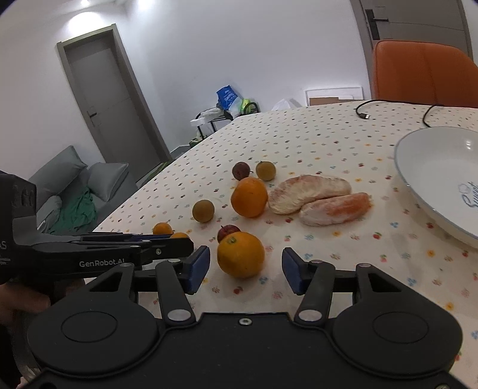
**Question:** For the large orange, is its width over 5cm?
**Answer:** no

**Question:** For the small brown-green fruit, is its width over 4cm?
**Answer:** no

**Question:** Let me know the depth of the dotted tablecloth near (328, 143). In cm, please. Roughly is fine.
**Answer:** 32

**Question:** The small brown-green fruit or the white bowl: which one is farther away from the camera?
**Answer:** small brown-green fruit

**Question:** I'd like the distance from the camera to the large orange. In cm, please. Roughly is fine.
**Answer:** 22

**Question:** Calculate the distance from the dotted tablecloth to the white bowl near (418, 179). In cm, please. Roughly is fine.
**Answer:** 17

